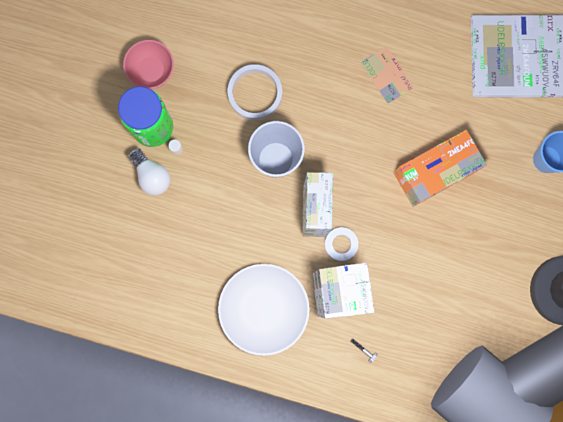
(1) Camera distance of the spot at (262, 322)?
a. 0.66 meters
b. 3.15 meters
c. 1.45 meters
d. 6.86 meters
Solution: c
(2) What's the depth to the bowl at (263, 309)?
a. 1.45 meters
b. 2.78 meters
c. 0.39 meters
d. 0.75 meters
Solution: a
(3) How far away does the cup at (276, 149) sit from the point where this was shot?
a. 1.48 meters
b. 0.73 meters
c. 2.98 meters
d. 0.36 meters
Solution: a
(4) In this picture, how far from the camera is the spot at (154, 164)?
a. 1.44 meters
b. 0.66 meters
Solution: a
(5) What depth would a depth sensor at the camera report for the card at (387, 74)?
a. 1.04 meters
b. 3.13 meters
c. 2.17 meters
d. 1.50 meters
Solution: d
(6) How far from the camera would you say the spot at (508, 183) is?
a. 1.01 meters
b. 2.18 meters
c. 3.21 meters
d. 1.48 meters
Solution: d
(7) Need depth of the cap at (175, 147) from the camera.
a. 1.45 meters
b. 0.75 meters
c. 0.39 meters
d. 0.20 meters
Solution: a
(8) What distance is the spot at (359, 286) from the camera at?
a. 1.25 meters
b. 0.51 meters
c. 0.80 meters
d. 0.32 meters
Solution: a
